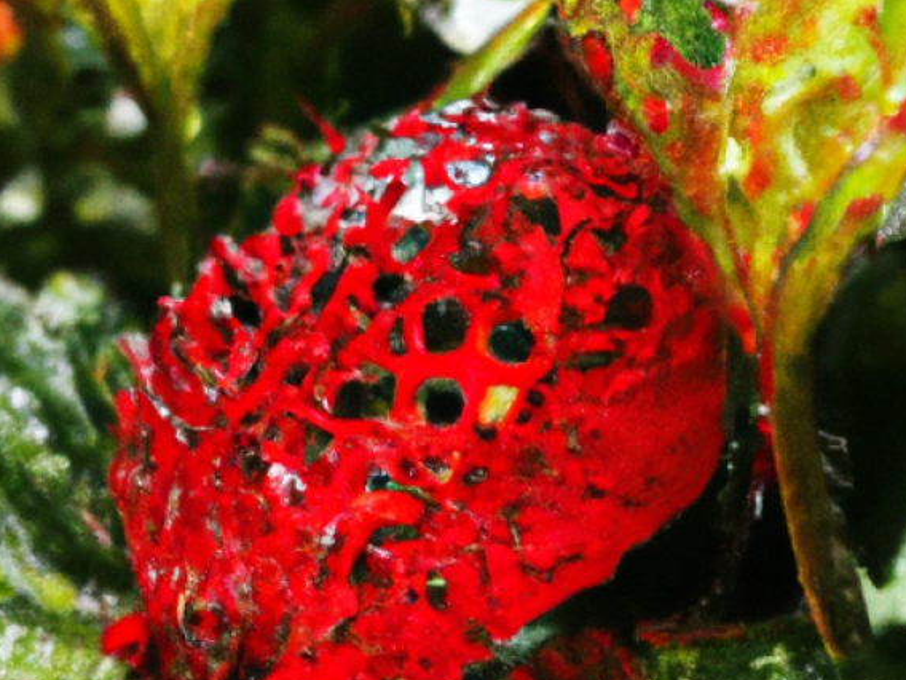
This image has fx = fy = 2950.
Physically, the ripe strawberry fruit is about 0.02 meters in length.
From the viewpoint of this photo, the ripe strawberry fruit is 0.09 meters away.
